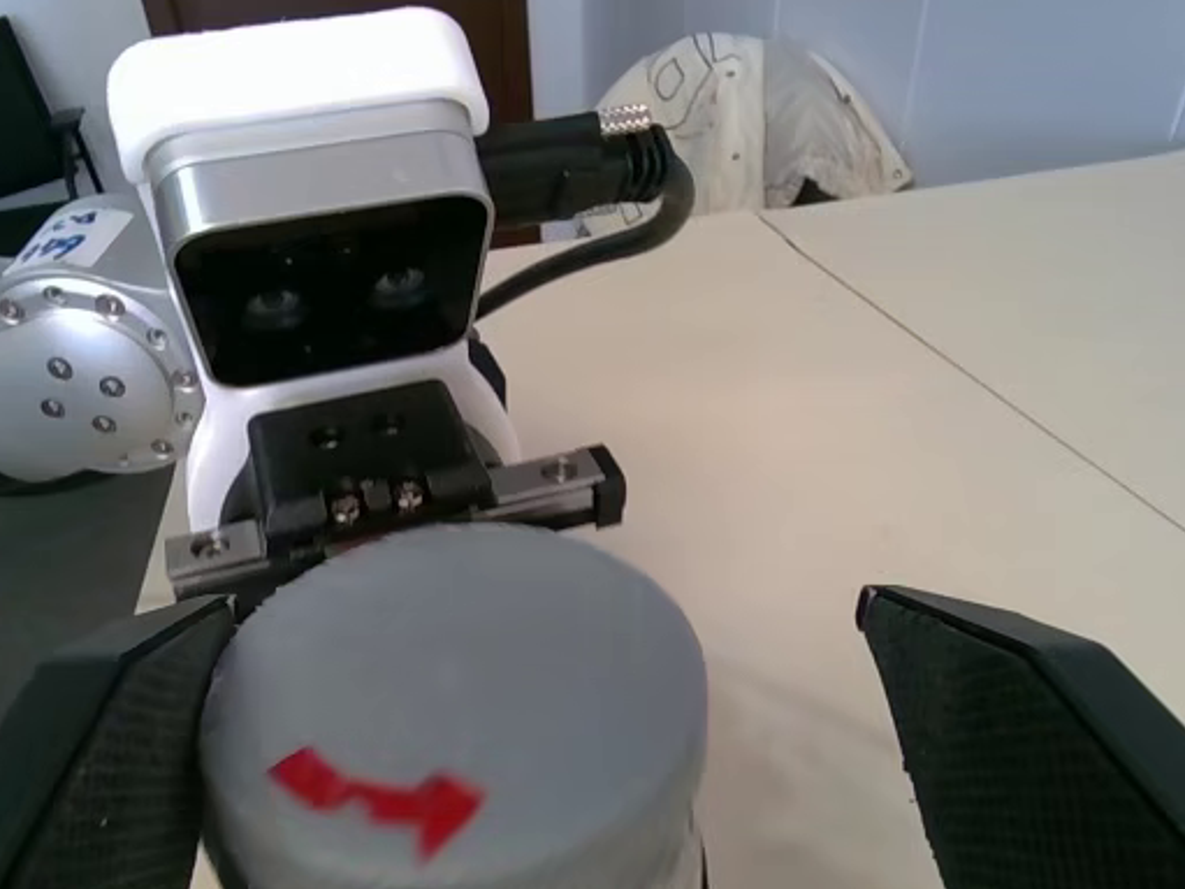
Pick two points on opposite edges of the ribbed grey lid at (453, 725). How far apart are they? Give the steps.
True size ≈ 4.6 cm
Edge pixels: (205, 760), (704, 691)
Size in the image = √((704 − 205)² + (760 − 691)²) = 504 px
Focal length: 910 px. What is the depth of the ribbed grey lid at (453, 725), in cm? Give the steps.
Distance from the camera = focal length × true size / size in the image = 910 × 4.6 / 504 = 8.3 cm
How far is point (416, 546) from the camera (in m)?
0.10
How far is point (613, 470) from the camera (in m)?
0.15
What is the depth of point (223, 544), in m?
0.14
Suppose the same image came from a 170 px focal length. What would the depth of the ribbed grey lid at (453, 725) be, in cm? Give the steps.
Distance from the camera = focal length × true size / size in the image = 170 × 4.6 / 504 = 1.6 cm
